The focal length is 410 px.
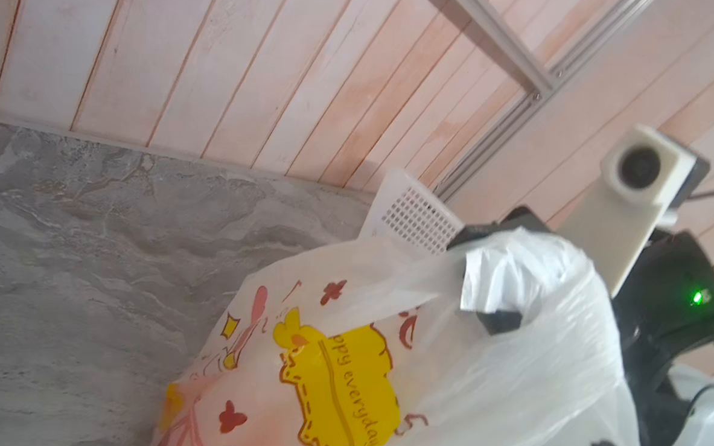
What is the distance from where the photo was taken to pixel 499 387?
0.510 feet

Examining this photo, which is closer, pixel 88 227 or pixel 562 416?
pixel 562 416

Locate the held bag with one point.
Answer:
(340, 387)

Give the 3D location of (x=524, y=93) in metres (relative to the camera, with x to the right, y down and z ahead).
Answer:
(0.361, -0.258, 0.825)

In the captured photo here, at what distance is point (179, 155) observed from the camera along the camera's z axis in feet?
1.96

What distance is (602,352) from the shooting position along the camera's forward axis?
5.69 inches

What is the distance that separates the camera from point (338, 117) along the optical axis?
0.68 m

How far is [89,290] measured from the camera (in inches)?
15.47

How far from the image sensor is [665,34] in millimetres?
680

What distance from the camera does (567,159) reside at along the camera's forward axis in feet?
2.58

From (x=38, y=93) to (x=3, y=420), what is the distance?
0.31 m

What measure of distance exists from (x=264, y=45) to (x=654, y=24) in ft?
2.31

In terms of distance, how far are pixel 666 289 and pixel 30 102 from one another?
23.74 inches

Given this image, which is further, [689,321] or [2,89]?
[2,89]

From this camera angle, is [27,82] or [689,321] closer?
[689,321]

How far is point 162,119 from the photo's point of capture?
0.55 m

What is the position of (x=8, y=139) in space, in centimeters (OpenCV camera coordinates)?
(-32.3, -7.4, 44.2)

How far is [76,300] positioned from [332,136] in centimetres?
41.9
